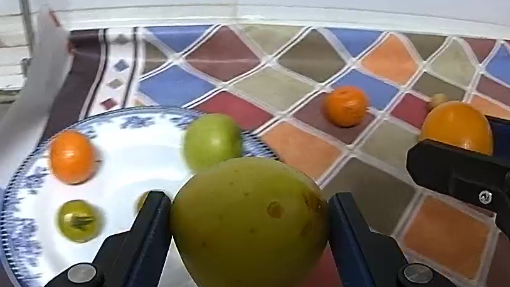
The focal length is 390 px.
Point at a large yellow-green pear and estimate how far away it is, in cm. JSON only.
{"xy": [251, 232], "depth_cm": 9.9}
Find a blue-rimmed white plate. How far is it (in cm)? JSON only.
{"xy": [28, 210], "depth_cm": 24.0}
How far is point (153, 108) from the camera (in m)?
0.352
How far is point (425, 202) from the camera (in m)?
0.294
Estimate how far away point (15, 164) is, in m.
0.282
